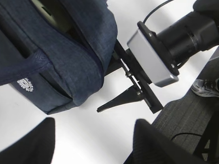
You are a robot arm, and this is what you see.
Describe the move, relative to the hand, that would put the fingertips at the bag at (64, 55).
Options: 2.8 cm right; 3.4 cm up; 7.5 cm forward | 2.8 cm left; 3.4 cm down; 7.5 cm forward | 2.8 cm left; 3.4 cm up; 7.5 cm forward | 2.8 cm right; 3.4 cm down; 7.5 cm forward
2.8 cm left; 3.4 cm up; 7.5 cm forward

